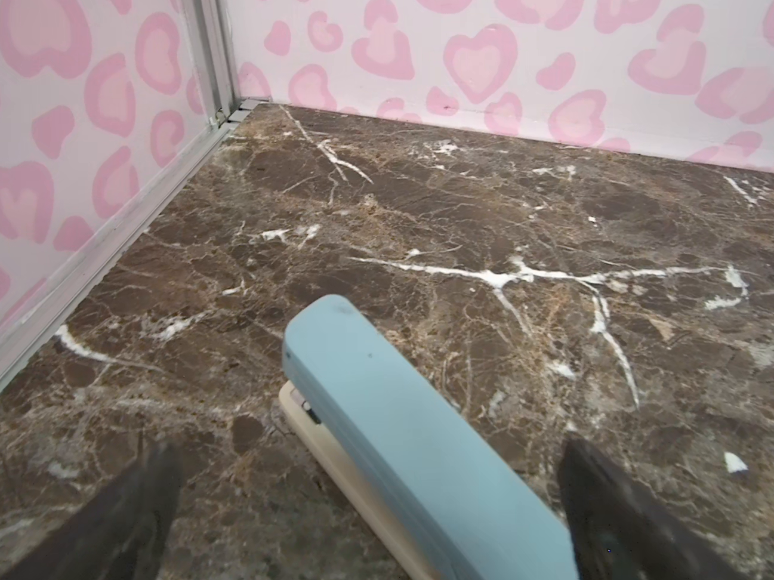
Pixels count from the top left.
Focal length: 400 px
the pale-blue stapler at x=430, y=464 lateral side relative to the gripper	right
fingers to the pale-blue stapler at x=430, y=464 forward along the gripper's pointing direction	3 cm
gripper line to the pale-blue stapler at x=430, y=464, vertical (wrist cam)	4 cm down
